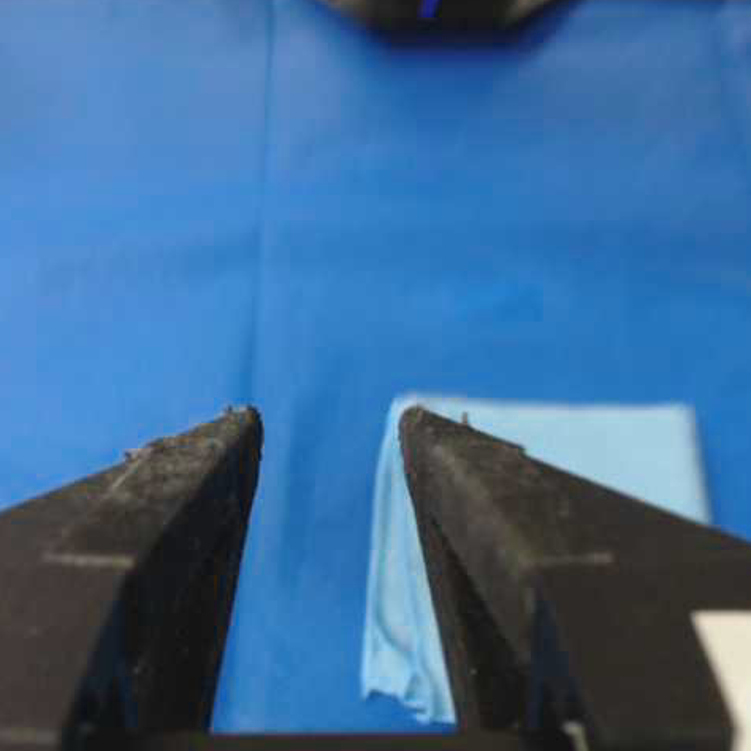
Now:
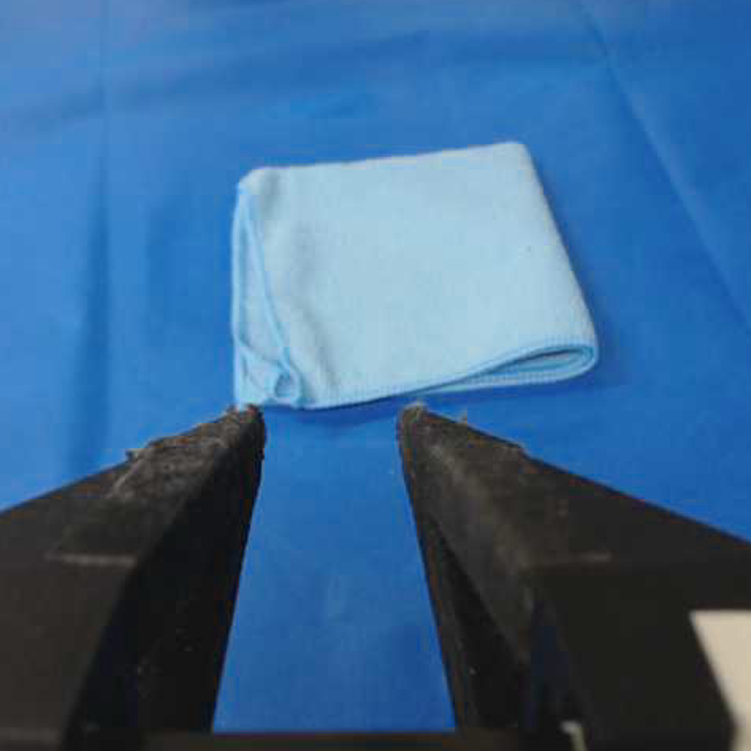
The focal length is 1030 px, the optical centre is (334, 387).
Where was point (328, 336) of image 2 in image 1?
hidden
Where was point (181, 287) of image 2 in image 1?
[321, 520]
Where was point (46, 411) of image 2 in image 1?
hidden
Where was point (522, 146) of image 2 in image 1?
[687, 412]
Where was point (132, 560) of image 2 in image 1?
on the gripper
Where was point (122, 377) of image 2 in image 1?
[255, 624]
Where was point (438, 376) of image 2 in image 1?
hidden
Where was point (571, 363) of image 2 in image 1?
hidden
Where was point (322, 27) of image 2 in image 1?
[490, 197]
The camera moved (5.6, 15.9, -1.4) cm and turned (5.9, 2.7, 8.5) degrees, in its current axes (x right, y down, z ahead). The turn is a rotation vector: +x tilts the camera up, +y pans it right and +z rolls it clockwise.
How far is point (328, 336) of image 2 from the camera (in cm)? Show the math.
Same point in image 1: hidden, so can't triangulate
Estimated depth ≈ 43.3 cm
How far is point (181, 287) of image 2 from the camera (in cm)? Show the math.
Same point in image 1: (321, 520)
Lens distortion: small
Without the rotation = (321, 520) rotated by (-5.9, -2.7, -8.5) degrees = (300, 634)
Parallax in y = 634 − 287 = 347 px
Pixels from centre = 634 − 387 = 247 px
Depth = (focal length × move down − pixels from centre × move ahead) / parallax = (1030 × 15.9 − 247 × (-1.4)) / 347 = (16377 − (-345.8)) / 347 = 16722.8 / 347 = 48.2 cm
